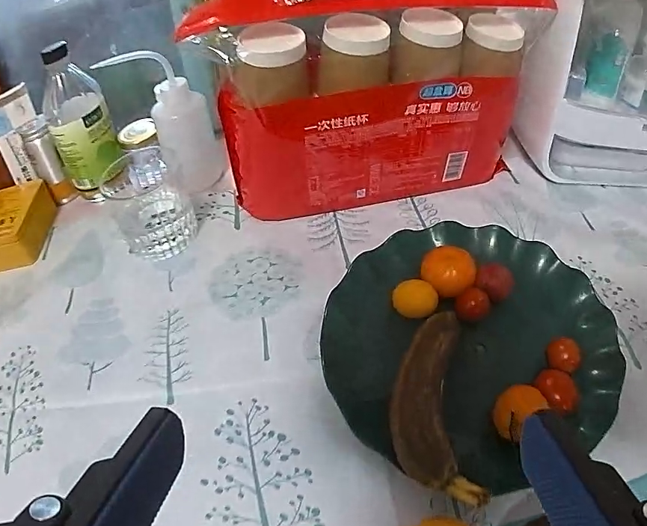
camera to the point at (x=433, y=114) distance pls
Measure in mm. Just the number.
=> 391
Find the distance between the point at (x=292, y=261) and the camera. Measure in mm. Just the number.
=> 428
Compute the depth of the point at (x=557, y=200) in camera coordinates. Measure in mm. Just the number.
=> 466
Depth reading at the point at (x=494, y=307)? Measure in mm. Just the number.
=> 366
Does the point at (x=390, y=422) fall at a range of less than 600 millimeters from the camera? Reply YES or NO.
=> YES
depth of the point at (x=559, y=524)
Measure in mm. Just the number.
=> 78
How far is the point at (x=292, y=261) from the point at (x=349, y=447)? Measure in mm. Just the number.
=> 185
